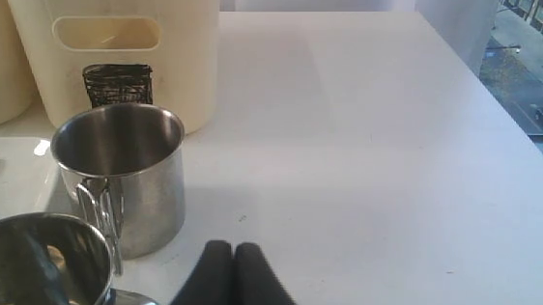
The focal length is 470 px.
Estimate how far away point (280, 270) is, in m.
0.333
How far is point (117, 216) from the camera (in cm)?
32.3
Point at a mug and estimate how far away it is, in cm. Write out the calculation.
Pixel: (116, 153)
Edge pixels: (105, 106), (158, 248)
Apparent size = √((158 − 105)² + (248 − 106)²) = 152 px
Real size ≈ 11.7 cm
Distance = focal length × real size ÷ apparent size = 470 × 11.7 ÷ 152 = 36.2 cm
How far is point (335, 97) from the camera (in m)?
0.542
